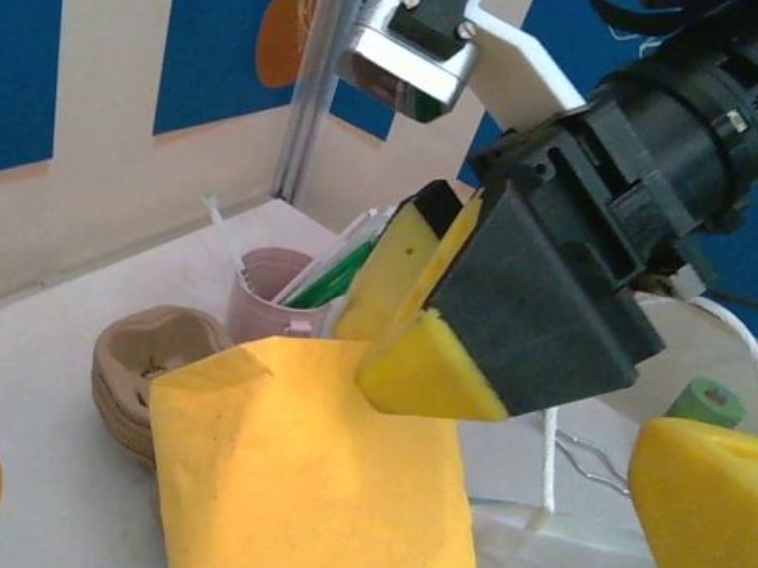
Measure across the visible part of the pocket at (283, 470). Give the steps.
Real size ≈ 9.8 cm
Edge pixels: (158, 470), (463, 470)
Size in pixels = 463 − 158 = 305 px
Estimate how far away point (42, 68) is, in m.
0.55
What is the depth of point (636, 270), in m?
0.16
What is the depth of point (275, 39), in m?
0.80
